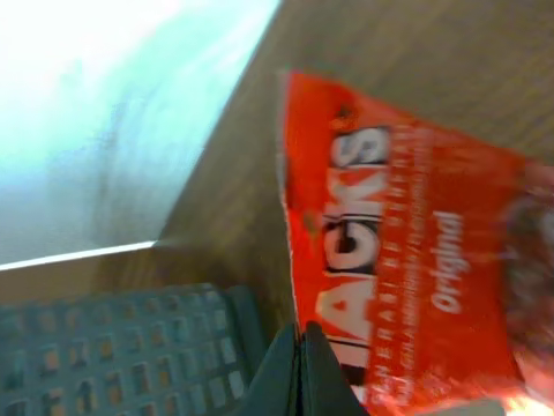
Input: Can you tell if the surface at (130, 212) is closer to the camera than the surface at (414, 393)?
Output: nope
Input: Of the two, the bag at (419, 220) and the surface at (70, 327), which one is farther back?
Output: surface at (70, 327)
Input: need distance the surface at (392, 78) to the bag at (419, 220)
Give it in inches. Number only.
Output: 6.8
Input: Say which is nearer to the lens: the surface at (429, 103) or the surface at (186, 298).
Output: surface at (429, 103)
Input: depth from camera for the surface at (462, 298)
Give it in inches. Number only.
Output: 3.9
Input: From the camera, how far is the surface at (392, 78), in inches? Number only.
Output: 9.7
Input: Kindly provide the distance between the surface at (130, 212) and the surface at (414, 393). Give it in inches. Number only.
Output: 26.2
